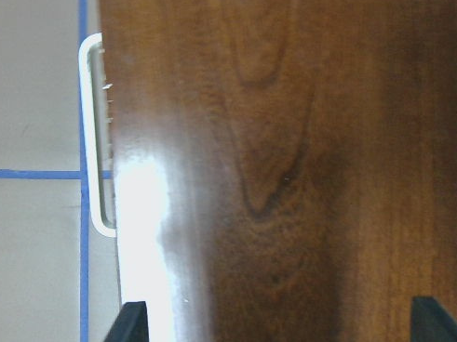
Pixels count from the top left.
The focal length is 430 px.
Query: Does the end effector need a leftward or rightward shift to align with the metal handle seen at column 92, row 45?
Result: left
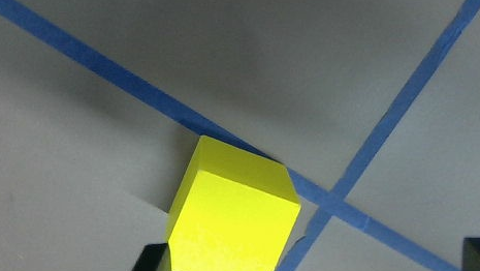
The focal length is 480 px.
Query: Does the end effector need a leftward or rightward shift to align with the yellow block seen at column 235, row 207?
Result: left
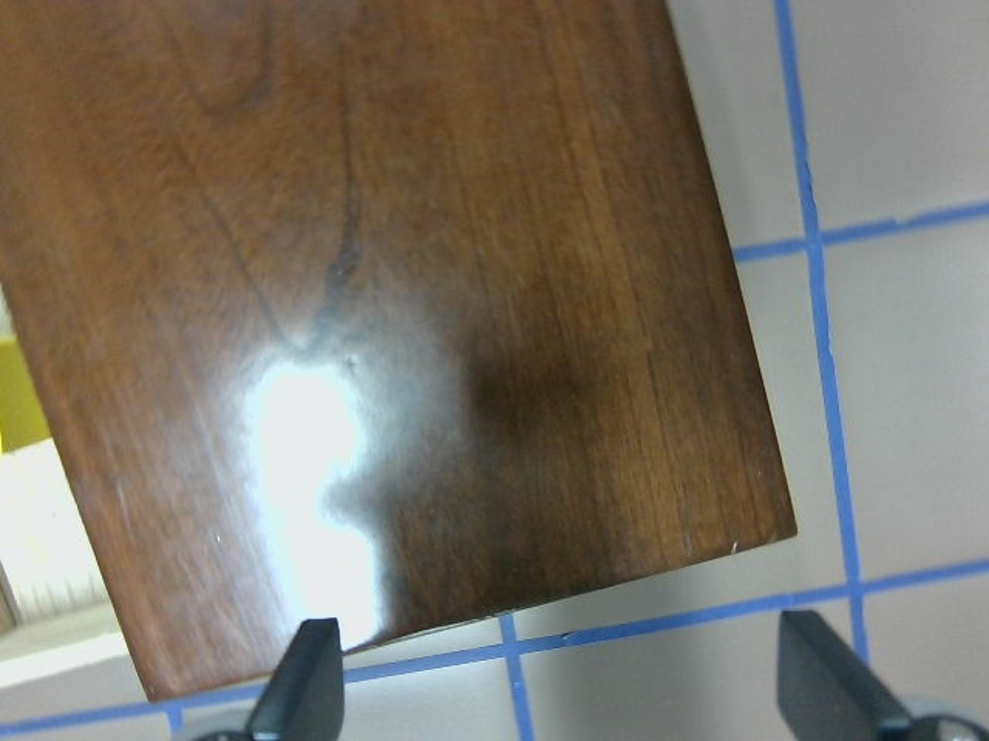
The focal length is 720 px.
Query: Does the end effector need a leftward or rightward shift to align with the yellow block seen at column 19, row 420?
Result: left
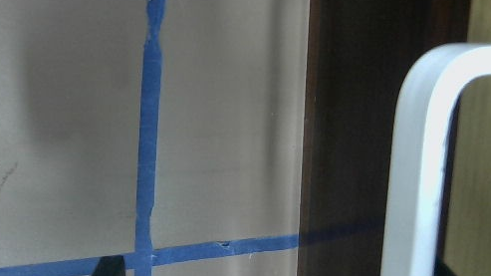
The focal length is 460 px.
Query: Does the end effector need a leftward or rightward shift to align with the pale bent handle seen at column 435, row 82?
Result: right
